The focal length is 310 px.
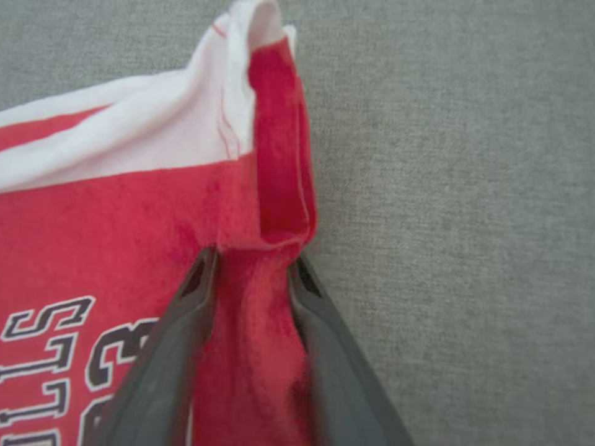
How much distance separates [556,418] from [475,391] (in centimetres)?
2.4

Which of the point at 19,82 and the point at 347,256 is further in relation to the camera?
the point at 19,82

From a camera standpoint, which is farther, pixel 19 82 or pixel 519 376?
pixel 19 82

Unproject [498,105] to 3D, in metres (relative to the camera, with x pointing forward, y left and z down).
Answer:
(0.109, -0.065, -0.038)

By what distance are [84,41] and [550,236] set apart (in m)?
0.19

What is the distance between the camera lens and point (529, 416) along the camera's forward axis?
3.45 inches

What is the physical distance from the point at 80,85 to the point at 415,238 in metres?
0.14

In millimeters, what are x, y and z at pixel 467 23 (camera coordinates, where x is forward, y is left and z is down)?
(118, -60, -71)

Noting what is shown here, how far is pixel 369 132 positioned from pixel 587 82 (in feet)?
0.25

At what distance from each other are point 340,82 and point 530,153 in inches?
2.56

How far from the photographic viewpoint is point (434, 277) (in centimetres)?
9.6

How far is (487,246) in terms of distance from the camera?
0.10 metres

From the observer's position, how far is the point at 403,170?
103 mm

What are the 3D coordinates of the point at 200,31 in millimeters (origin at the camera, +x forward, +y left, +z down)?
(121, 38, -76)

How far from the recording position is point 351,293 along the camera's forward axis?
9.5 centimetres

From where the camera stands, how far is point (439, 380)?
9.0 centimetres

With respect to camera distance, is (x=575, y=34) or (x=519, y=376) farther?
(x=575, y=34)

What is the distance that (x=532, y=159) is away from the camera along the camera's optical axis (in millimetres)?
104

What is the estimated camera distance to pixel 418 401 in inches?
3.49

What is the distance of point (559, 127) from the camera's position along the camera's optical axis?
10.7 centimetres

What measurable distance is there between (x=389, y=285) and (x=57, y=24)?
17.5 cm
